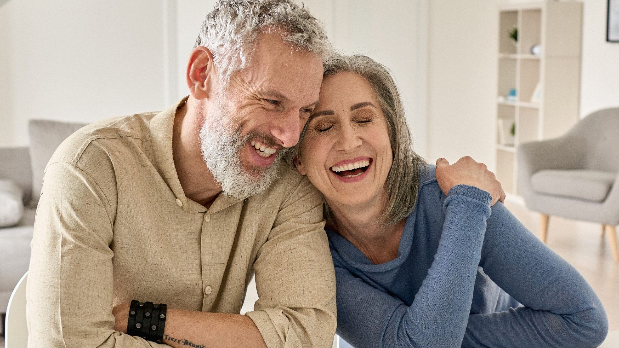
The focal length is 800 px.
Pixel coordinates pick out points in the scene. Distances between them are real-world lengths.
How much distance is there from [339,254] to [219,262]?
25 cm

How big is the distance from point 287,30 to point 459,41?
249 inches

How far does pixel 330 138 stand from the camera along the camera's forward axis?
1552 mm

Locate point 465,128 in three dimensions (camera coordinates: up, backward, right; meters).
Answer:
(0.43, -7.60, 1.50)

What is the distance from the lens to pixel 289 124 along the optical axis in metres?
1.45

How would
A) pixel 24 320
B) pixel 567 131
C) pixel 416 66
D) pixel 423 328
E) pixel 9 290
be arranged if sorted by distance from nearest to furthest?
pixel 423 328, pixel 24 320, pixel 9 290, pixel 567 131, pixel 416 66

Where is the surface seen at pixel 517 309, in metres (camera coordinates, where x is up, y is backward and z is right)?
(-0.26, -1.49, 0.39)

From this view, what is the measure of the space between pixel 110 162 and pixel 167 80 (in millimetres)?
5695

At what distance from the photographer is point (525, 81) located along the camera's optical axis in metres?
6.91

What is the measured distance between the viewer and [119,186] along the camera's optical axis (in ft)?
4.59

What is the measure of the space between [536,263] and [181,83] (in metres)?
5.76

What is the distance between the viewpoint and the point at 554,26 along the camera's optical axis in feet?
20.8

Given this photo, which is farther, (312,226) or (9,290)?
(9,290)

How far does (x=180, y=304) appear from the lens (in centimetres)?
151

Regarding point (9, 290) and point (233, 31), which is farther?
point (9, 290)

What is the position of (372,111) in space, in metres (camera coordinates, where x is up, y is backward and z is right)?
(0.13, -1.60, 0.13)

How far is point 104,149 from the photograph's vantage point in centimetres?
140

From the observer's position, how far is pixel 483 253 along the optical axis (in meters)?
1.51

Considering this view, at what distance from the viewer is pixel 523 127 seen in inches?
274

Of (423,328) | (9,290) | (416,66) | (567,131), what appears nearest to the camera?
(423,328)

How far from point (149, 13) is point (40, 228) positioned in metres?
5.79

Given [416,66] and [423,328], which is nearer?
[423,328]

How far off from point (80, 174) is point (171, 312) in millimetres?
275
